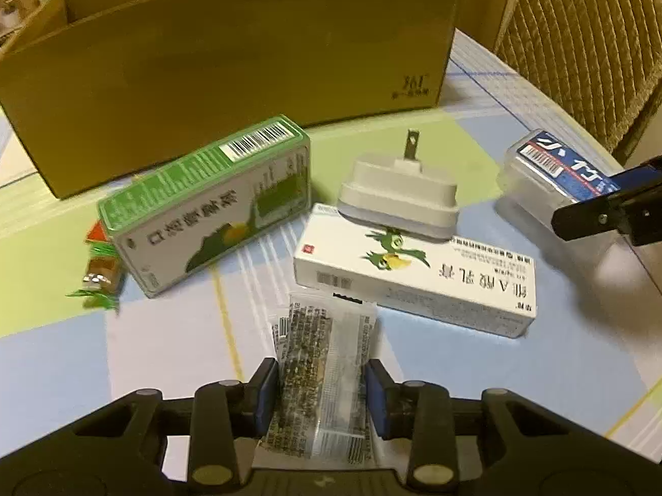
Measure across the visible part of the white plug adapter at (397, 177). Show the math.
Physical size ≈ 5.3 cm
Edge pixels: (354, 167), (455, 192)
Size in pixels = √((455 - 354)² + (192 - 167)²) = 104 px
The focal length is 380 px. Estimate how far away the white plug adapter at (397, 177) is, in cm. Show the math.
Depth = focal length · physical size / size in pixels = 380 · 5.3 / 104 = 19.4 cm
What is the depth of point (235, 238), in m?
0.21
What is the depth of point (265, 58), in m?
0.21
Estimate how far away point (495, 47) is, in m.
0.77
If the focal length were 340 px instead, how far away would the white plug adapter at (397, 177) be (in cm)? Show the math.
Depth = focal length · physical size / size in pixels = 340 · 5.3 / 104 = 17.3 cm
